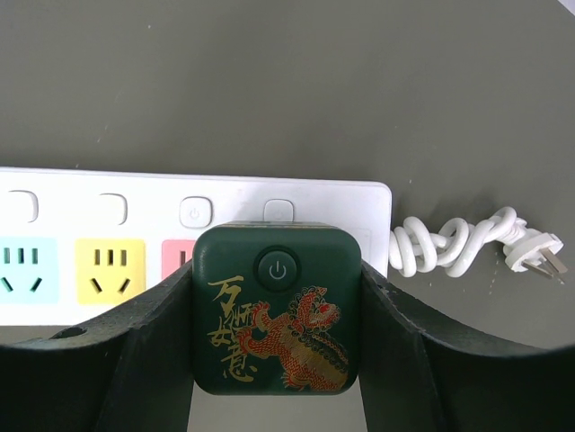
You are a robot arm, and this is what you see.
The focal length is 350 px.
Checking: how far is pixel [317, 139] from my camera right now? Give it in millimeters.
~204mm.

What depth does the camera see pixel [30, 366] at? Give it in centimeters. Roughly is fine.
~5cm.

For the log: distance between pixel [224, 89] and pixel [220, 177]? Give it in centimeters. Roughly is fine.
~6cm.

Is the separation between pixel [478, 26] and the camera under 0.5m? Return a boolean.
True

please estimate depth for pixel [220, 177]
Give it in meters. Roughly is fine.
~0.18m.

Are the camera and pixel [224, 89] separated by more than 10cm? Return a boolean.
True

